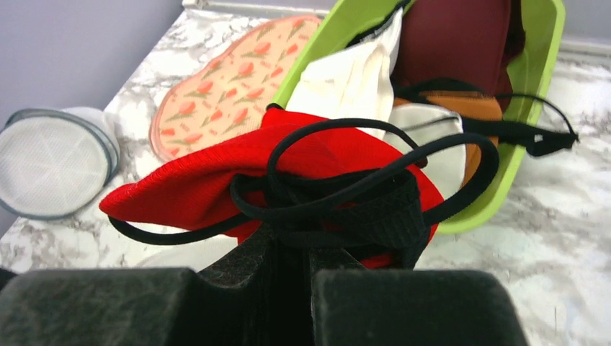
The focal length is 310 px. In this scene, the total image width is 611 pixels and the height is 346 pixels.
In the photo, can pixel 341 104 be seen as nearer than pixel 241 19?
Yes

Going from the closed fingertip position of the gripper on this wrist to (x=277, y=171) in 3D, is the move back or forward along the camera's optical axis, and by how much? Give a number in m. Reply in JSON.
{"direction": "back", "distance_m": 0.052}

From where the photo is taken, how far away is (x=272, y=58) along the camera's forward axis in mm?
512

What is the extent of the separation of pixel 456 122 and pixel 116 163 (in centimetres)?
50.2

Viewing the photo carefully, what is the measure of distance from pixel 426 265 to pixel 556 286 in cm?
12.2

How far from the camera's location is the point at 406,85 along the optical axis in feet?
1.218

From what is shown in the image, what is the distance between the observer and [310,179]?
0.315ft

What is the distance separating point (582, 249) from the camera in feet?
1.028

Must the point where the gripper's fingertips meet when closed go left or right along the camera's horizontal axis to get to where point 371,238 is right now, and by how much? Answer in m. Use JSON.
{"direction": "right", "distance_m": 0.025}

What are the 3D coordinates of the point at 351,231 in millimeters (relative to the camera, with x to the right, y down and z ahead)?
(12, 16, 88)

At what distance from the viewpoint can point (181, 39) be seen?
0.638m

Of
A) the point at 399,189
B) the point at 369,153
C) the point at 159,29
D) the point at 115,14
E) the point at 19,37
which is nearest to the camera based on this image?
the point at 399,189

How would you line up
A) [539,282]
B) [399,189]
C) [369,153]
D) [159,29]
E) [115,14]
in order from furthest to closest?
[159,29], [115,14], [539,282], [369,153], [399,189]

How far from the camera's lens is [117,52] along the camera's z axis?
63.2 centimetres

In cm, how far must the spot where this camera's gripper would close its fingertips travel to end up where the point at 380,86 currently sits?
19.2

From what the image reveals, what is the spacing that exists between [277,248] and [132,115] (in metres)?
0.578

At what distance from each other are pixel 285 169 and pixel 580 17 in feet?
1.695

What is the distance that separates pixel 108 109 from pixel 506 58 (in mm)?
669

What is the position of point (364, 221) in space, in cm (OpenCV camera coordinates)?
(1.6, 1.3, 8.5)

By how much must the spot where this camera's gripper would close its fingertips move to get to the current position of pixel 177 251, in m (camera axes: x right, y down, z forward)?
(-0.171, 0.086, 0.274)

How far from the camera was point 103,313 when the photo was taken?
31 mm

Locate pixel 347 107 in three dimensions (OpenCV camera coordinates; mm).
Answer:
(39, -67, 309)

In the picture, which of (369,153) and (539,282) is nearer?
(369,153)

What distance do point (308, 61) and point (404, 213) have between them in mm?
377

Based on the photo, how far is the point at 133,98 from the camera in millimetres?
590

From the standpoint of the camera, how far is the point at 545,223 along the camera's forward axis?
0.332m

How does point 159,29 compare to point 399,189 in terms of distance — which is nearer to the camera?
point 399,189
